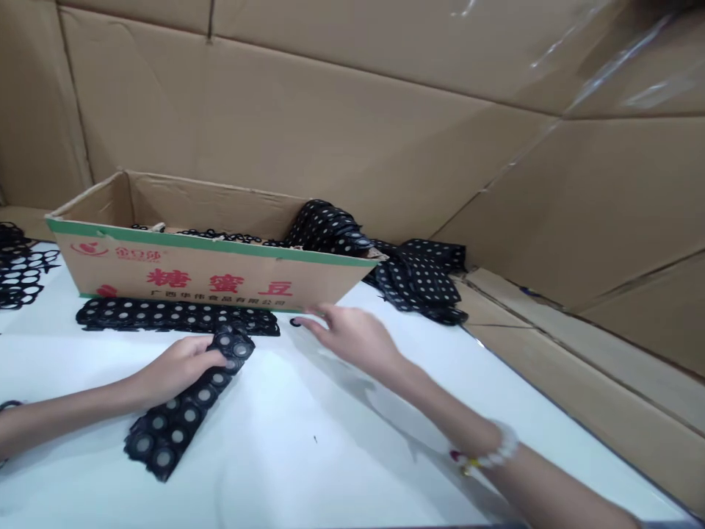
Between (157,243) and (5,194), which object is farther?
(5,194)

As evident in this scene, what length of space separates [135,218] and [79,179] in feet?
0.523

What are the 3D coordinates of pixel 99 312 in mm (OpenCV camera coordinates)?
(-304, 87, 196)

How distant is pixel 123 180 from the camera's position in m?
0.293

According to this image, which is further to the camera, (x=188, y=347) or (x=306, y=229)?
(x=306, y=229)

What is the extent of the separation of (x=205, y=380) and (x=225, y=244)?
0.613ft

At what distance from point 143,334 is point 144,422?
12.0cm

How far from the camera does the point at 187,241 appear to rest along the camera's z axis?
21.1 centimetres

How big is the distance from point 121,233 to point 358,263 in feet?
0.963

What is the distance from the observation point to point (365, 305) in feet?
1.763

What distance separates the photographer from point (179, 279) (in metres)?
0.245

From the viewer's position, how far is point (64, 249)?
0.495 ft

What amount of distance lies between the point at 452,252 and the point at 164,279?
68.2 centimetres

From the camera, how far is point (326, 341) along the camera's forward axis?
0.288 metres

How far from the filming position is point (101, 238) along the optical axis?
162 millimetres

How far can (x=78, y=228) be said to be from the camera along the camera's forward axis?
14.3cm

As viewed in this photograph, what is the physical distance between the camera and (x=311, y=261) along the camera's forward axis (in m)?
0.305

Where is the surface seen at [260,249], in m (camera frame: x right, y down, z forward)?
(-0.096, -0.023, 0.258)

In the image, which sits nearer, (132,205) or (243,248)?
(243,248)

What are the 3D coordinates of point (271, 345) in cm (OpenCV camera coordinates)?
(-9.9, 15.0, 31.4)

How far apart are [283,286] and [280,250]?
0.273 feet
